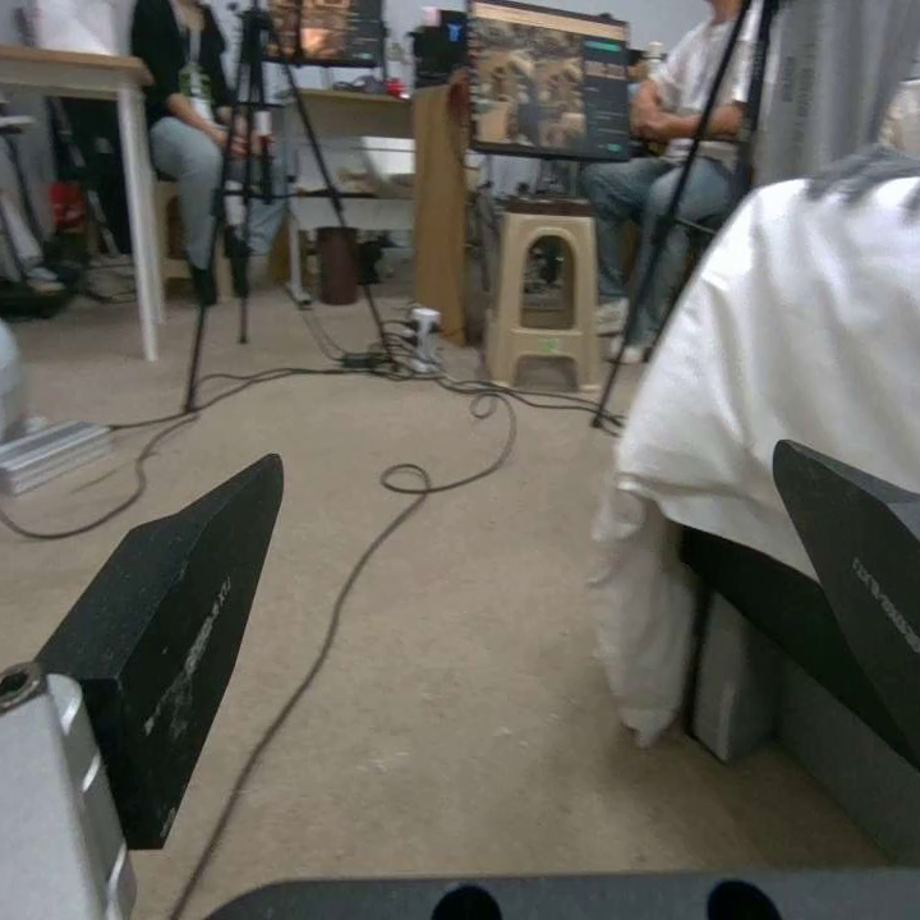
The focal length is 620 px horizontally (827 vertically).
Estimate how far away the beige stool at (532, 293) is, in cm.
194.1
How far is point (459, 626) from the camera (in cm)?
97.0
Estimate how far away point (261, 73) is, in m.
1.73
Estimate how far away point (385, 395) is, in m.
1.80
